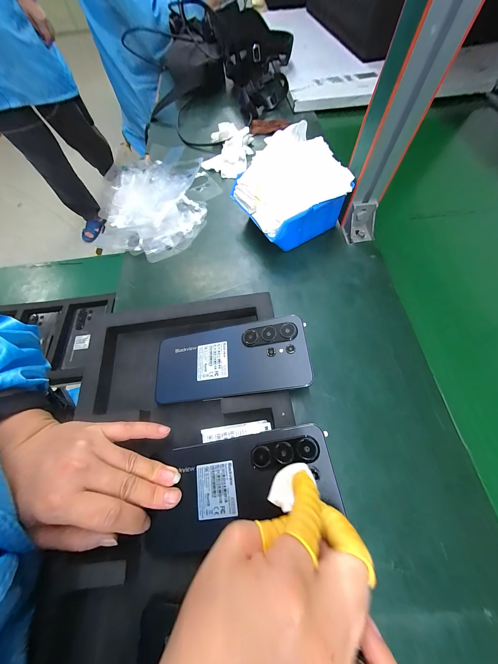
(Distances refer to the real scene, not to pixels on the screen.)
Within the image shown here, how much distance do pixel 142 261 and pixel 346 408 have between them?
1.159 feet

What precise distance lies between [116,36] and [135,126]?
37.8cm

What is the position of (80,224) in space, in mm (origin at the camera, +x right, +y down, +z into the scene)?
(-1359, -863, 1775)

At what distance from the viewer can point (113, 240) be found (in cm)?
146.1

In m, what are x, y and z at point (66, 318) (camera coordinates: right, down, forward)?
(-0.473, -0.036, 0.571)

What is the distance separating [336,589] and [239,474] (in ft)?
0.320

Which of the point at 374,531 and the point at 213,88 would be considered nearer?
the point at 374,531

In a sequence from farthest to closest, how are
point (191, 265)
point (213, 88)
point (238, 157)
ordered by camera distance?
point (213, 88)
point (238, 157)
point (191, 265)

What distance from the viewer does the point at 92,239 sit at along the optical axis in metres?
1.473

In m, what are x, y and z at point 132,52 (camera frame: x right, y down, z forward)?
(-0.409, -0.982, 0.773)

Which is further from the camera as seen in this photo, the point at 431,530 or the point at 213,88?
the point at 213,88

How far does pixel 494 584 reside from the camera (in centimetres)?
17.5

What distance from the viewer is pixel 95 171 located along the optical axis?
4.818ft

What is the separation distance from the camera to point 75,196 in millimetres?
1304

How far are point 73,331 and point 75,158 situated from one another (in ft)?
4.608

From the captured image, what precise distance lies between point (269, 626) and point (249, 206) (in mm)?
373

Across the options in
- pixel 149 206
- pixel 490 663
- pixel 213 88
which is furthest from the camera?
pixel 213 88

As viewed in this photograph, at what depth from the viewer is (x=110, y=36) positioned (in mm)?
813

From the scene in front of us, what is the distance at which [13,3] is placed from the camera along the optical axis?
86.1cm

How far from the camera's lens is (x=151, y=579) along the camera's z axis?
188 millimetres

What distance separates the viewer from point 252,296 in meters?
0.271

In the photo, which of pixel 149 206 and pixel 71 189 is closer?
pixel 149 206

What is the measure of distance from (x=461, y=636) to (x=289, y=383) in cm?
22.4
